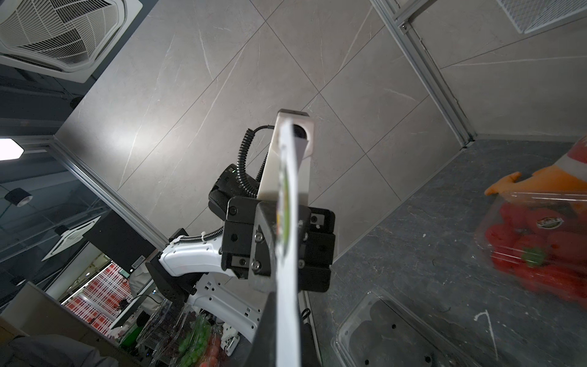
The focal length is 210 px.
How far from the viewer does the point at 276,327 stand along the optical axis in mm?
71

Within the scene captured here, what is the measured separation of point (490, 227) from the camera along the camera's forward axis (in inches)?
13.83

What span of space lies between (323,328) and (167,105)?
0.763 metres

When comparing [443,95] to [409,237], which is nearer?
[409,237]

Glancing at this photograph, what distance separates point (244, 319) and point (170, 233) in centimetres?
43.8

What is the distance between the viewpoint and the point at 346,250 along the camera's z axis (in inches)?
30.17

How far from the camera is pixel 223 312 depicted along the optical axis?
1.466ft

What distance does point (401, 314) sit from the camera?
35.8cm

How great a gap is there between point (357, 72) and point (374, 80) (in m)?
0.062

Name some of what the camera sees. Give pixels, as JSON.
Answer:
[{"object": "strawberry box", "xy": [540, 248]}, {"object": "sheet", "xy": [288, 286]}]

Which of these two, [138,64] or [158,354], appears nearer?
[138,64]

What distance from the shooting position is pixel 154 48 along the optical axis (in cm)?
61.5

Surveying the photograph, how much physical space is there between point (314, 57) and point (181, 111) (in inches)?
17.64

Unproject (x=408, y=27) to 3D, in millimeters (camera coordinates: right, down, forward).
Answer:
(373, -431, 606)

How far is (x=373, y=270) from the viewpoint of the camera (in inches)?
22.23

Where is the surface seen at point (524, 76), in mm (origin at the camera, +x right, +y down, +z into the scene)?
(541, -224, 459)

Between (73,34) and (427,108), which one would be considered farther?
(73,34)

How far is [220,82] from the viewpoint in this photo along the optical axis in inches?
25.20
